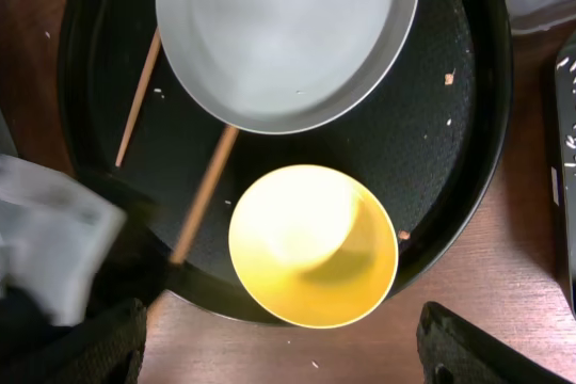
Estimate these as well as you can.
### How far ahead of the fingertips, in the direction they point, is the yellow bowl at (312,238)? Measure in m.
0.172 m along the approach axis.

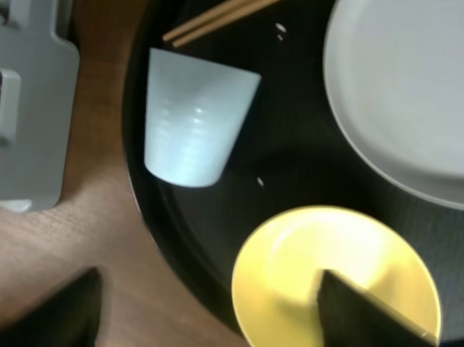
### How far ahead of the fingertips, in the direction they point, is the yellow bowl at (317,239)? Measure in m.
0.121 m along the approach axis.

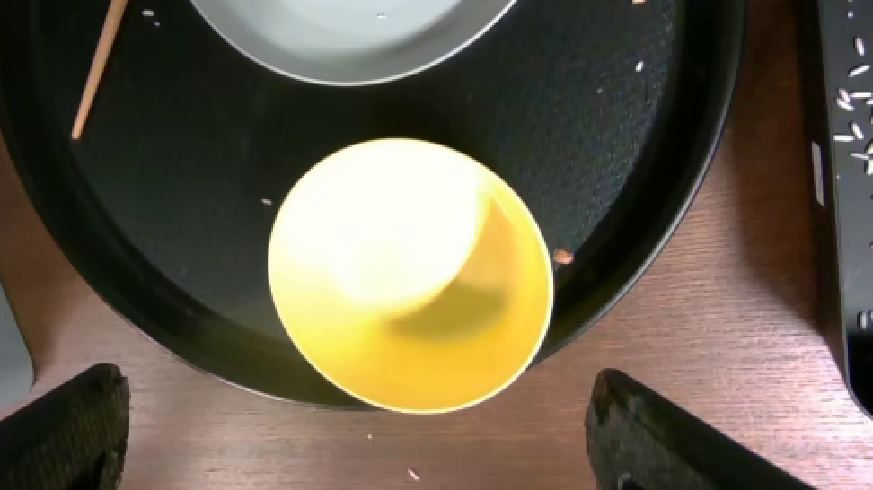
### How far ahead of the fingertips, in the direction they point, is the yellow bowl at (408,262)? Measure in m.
0.172 m along the approach axis.

